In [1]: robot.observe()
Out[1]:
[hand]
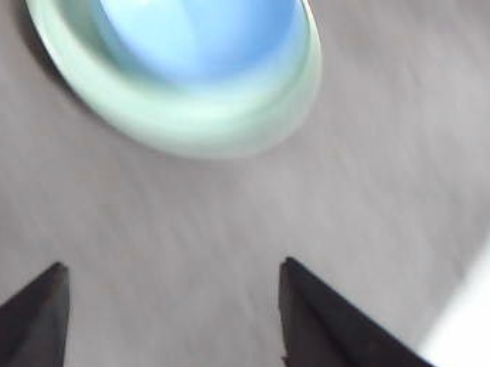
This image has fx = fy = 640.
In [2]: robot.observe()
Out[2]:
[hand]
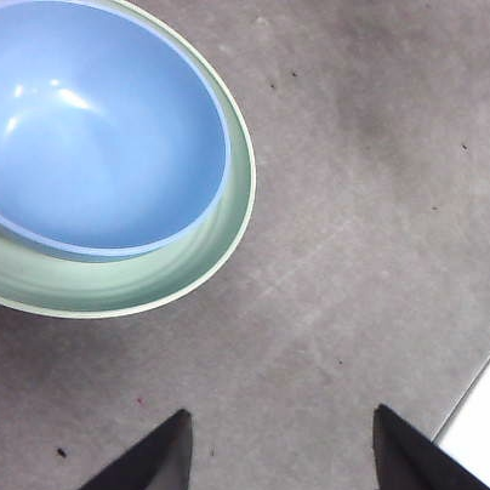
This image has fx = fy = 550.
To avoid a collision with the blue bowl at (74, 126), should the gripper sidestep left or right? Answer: Right
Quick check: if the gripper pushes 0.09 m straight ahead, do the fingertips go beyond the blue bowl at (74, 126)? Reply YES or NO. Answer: NO
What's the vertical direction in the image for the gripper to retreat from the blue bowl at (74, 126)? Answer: Down
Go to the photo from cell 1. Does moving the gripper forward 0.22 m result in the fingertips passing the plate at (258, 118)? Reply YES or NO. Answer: NO
